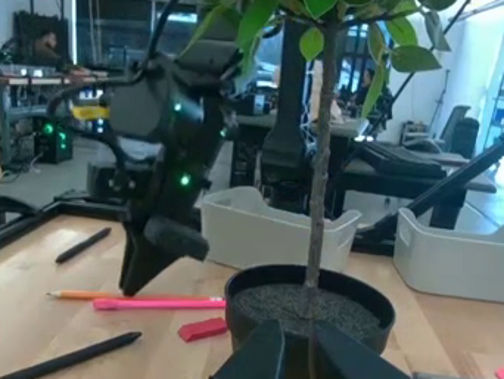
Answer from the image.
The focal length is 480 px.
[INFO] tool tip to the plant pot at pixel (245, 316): 202mm.
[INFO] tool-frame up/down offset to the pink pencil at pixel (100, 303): 161mm down.
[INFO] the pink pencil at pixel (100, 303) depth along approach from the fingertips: 367mm.
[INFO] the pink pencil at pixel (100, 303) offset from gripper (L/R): 176mm to the left.
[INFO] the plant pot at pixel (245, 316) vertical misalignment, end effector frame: 84mm down.
